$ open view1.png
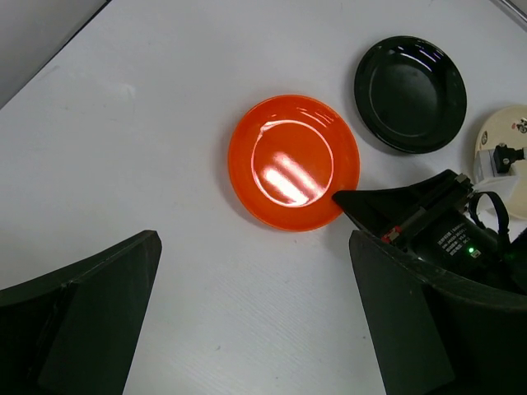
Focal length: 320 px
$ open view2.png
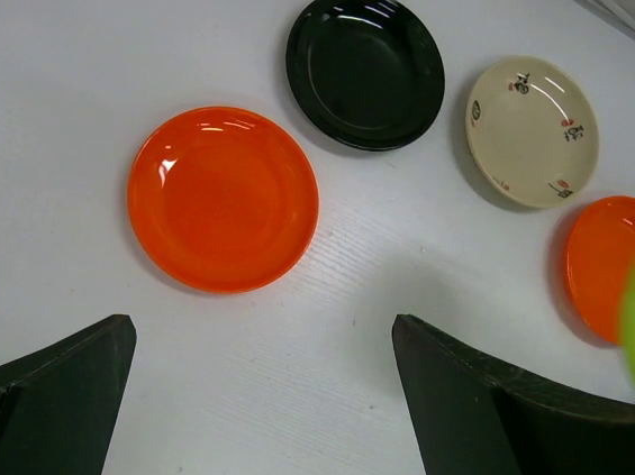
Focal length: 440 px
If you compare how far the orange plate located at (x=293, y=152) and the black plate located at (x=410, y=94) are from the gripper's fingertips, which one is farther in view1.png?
the black plate
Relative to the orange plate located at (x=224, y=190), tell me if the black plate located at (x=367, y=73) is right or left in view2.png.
right
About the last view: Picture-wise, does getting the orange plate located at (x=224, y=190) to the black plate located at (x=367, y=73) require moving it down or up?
up
